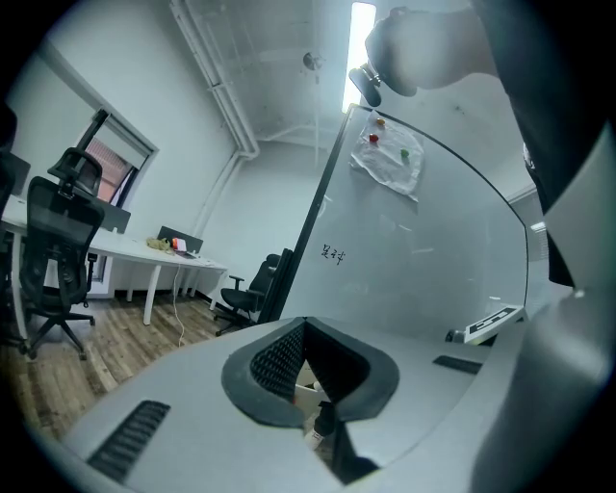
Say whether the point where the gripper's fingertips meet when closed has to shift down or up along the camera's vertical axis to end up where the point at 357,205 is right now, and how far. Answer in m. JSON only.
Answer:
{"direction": "up", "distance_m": 0.148}

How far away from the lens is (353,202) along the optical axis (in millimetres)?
316

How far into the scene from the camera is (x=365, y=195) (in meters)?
0.318

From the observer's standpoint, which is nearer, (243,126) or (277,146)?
(243,126)

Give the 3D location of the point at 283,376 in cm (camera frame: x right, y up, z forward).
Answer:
(-1.3, -7.8, 7.1)

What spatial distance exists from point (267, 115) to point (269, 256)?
98.92 inches

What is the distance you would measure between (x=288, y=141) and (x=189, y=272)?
2.966 m

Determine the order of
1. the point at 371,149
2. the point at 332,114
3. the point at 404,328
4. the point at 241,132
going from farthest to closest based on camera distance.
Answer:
the point at 241,132, the point at 332,114, the point at 371,149, the point at 404,328

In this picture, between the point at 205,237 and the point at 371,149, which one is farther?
the point at 205,237

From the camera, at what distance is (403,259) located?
29.5 cm

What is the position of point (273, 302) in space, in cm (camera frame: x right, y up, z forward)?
(-6.4, -11.3, 28.0)

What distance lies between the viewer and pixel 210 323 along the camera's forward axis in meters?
1.686

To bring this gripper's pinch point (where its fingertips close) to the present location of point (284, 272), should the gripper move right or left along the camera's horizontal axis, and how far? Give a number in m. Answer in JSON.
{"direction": "left", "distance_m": 0.050}

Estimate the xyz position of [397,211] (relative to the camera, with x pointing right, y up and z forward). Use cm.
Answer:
(22.0, 8.6, 31.1)

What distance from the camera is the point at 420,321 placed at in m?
0.273

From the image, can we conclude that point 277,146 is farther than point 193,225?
Yes

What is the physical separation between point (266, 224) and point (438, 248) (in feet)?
7.288

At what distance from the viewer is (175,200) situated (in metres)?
1.599

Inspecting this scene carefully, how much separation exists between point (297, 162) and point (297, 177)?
1.128ft

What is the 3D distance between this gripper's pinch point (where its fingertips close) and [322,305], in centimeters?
18.8

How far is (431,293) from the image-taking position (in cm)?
28.2

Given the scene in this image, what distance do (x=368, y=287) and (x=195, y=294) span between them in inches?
117.00

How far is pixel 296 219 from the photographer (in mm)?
2246

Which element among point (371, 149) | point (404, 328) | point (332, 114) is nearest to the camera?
point (404, 328)

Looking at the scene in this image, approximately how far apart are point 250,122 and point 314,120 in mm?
1137

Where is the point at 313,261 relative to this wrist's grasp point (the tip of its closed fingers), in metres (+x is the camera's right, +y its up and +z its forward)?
(0.008, 0.024, 0.187)

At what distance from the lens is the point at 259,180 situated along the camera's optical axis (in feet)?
7.897
